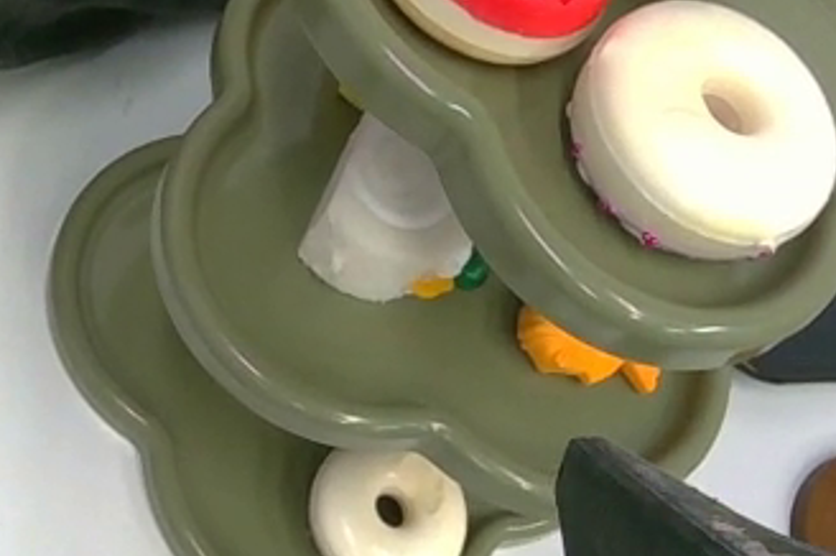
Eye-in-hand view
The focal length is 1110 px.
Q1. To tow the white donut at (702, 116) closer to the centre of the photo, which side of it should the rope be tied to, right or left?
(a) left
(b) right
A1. a

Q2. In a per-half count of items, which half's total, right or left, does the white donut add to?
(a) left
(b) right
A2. b

